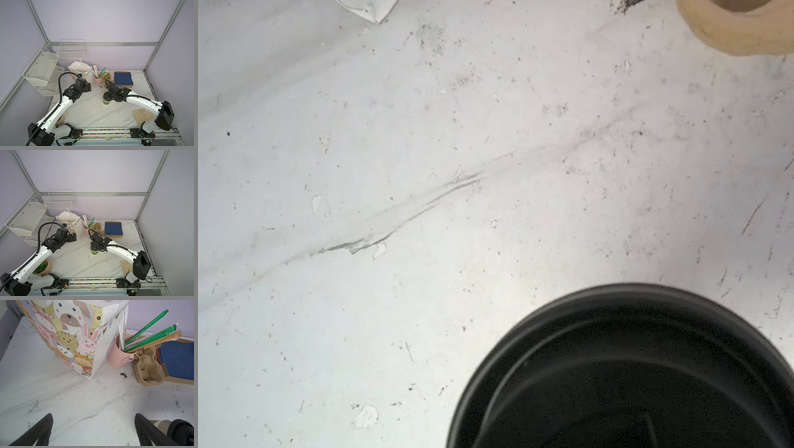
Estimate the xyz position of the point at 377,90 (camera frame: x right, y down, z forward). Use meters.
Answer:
(-0.068, -0.076, 0.316)

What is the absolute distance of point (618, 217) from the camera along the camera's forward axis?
9.23 inches

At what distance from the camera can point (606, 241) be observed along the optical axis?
23.6 centimetres

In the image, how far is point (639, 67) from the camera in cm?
24.0

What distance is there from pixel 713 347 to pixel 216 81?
0.39 meters

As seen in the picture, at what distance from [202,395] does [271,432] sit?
0.06 meters

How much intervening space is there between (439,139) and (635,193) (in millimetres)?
125

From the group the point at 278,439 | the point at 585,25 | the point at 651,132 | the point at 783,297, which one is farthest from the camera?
the point at 278,439

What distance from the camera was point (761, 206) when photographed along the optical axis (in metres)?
0.20

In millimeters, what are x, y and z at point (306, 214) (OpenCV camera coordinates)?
(-114, -4, 329)

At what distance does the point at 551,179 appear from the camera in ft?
0.84

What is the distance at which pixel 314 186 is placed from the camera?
32.9 cm

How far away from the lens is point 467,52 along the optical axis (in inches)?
11.46

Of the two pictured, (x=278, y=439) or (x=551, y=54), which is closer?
(x=551, y=54)

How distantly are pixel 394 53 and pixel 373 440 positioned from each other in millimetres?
221

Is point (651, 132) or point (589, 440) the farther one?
point (651, 132)

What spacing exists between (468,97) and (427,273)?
0.333ft

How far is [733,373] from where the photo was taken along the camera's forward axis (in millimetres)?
78

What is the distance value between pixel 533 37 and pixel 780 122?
0.15 m

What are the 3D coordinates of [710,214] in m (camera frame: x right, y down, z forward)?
(0.111, -0.006, 0.212)

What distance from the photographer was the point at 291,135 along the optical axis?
0.34 metres

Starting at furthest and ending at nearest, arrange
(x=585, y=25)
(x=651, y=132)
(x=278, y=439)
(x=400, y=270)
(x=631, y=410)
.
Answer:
(x=278, y=439), (x=400, y=270), (x=585, y=25), (x=651, y=132), (x=631, y=410)

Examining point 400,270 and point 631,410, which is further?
point 400,270
